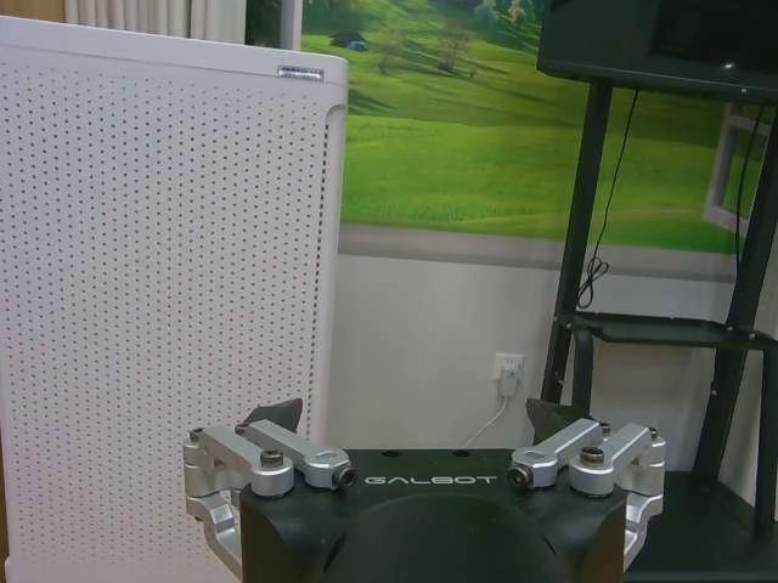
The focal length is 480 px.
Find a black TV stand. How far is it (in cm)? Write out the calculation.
Pixel: (733, 337)
Edge pixels: (552, 331), (756, 331)
Apparent span = 756 − 552 = 204 px
Physical span ≈ 51.6 cm
Depth = focal length × physical span / apparent span = 480 × 51.6 / 204 = 121.4 cm
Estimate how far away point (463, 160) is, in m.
1.291
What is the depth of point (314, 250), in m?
0.796
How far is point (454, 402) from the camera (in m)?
1.437
